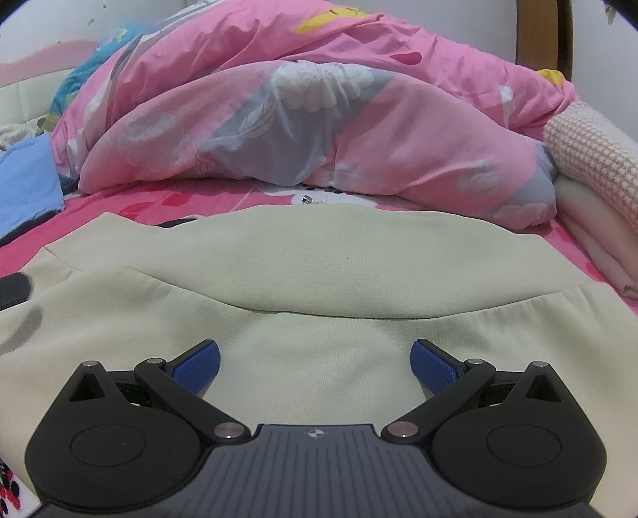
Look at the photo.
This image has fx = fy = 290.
the cream garment @ x=319, y=262 depth (from camera) = 17.0cm.
the bunched pink duvet @ x=319, y=119 depth (from camera) = 32.1cm.
the spot at pixel x=294, y=344 depth (from camera) = 13.6cm.
the spot at pixel x=518, y=95 depth (from camera) = 37.3cm.
